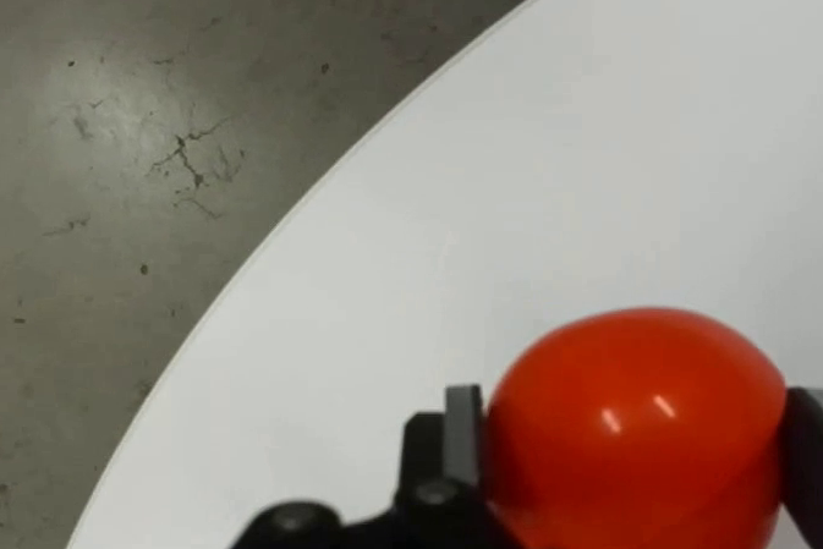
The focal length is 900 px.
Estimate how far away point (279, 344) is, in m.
0.273
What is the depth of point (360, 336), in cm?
26.4
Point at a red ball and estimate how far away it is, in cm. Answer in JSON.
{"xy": [641, 449], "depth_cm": 15.0}
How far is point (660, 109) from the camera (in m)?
0.227
